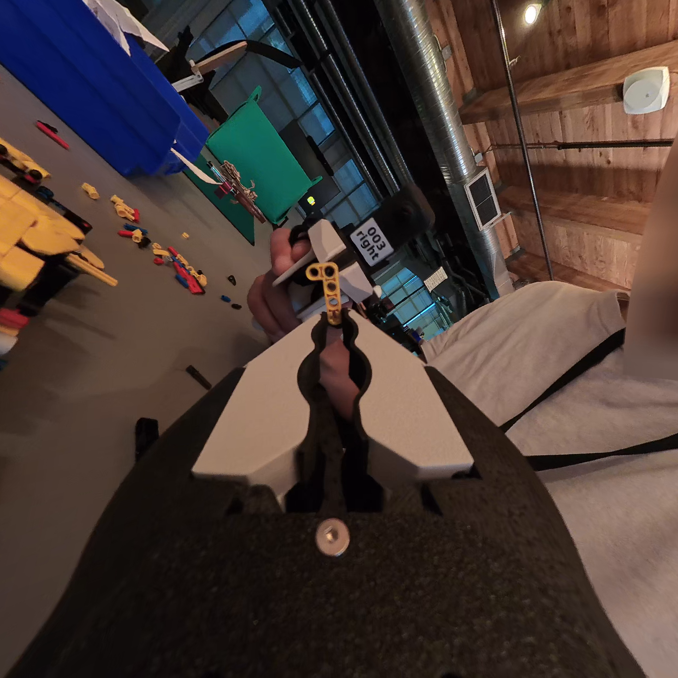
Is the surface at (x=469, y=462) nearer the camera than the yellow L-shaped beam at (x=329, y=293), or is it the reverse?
The surface at (x=469, y=462).
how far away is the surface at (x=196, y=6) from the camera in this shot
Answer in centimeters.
457.8 cm.
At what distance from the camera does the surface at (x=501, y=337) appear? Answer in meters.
0.368 m.
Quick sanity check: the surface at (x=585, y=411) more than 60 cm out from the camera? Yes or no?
No.
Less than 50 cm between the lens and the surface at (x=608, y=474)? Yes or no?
Yes.
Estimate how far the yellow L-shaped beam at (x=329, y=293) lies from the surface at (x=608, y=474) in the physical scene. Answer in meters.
0.269 m.
